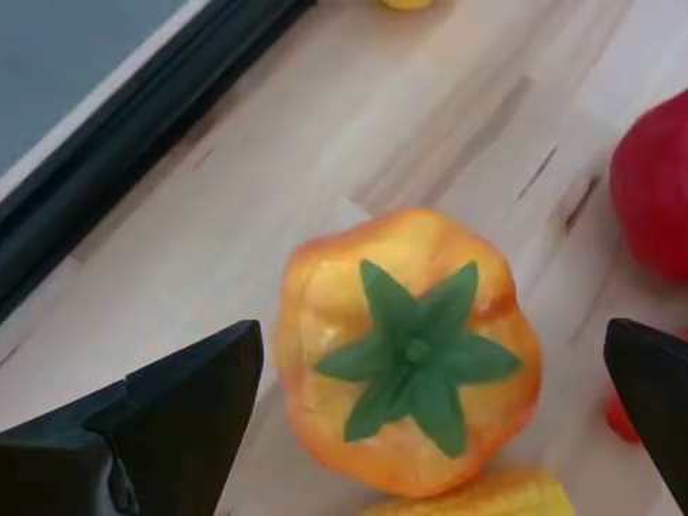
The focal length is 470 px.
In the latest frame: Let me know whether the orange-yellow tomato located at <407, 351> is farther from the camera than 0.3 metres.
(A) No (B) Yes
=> (A) No
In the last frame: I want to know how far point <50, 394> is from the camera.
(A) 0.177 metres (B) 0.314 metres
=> (A) 0.177 metres
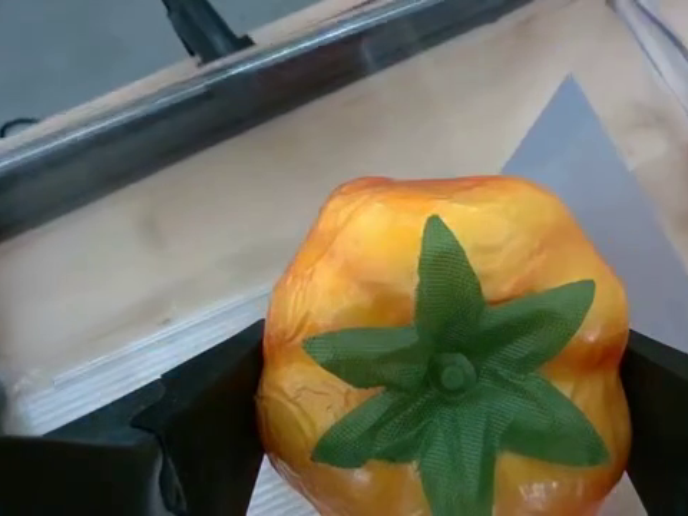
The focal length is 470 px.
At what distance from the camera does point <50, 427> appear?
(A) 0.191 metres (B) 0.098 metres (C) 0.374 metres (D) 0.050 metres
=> (A) 0.191 metres
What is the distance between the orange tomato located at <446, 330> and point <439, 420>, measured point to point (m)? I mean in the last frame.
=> 0.015 metres
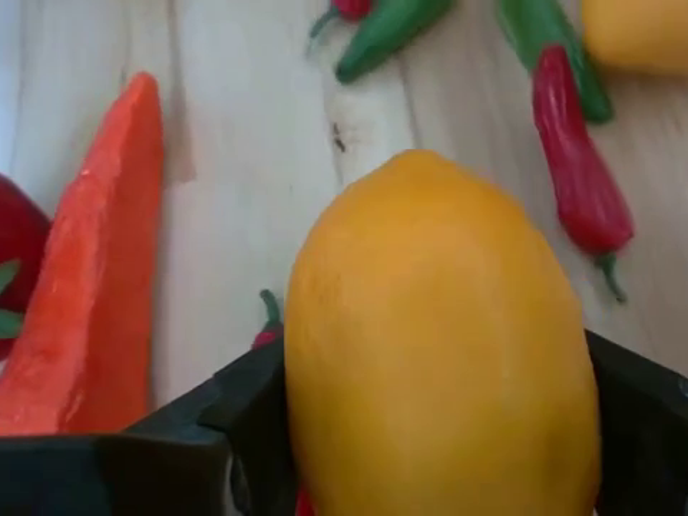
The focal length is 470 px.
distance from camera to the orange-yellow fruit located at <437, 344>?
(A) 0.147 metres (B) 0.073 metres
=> (B) 0.073 metres
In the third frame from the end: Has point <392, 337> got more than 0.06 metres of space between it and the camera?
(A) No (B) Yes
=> (B) Yes
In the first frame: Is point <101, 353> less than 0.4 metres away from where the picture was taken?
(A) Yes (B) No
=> (A) Yes
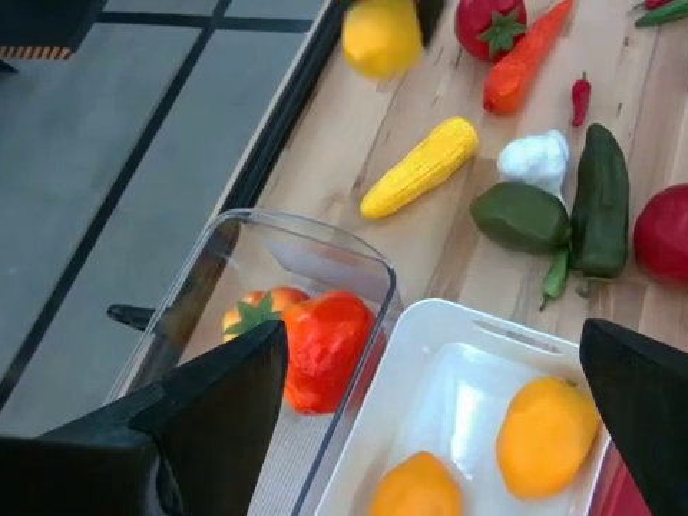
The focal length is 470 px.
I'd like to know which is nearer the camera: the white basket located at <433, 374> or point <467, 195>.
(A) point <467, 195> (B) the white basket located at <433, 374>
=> (B) the white basket located at <433, 374>
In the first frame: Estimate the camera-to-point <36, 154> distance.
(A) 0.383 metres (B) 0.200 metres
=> (B) 0.200 metres
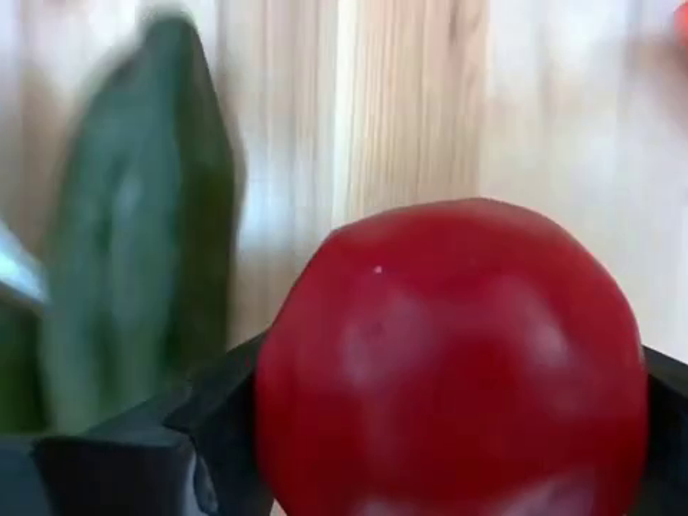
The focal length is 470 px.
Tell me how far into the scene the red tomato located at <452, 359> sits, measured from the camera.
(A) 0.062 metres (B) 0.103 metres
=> (A) 0.062 metres
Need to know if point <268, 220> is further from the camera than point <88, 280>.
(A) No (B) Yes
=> (B) Yes
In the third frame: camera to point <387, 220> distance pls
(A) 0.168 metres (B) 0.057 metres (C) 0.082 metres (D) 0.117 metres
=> (C) 0.082 metres
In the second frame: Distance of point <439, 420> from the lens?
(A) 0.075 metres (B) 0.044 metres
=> (A) 0.075 metres
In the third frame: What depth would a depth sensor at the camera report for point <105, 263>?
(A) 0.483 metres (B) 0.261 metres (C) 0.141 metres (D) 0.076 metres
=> (C) 0.141 metres
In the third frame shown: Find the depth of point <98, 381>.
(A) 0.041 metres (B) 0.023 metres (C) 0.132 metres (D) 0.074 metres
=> (C) 0.132 metres
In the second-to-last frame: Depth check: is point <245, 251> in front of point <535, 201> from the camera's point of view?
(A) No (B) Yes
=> (A) No
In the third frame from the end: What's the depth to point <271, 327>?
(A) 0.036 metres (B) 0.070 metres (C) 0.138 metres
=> (C) 0.138 metres
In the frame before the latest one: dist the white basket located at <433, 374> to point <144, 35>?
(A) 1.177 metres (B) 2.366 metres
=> (B) 2.366 metres
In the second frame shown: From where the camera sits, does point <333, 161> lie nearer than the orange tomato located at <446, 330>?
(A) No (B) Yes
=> (A) No
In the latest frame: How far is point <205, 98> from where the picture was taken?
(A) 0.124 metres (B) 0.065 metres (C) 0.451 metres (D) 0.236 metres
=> (A) 0.124 metres
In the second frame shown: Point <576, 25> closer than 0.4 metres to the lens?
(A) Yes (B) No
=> (A) Yes
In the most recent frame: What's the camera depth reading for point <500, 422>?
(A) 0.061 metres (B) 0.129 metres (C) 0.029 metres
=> (A) 0.061 metres
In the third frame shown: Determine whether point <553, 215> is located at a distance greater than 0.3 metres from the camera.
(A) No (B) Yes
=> (A) No
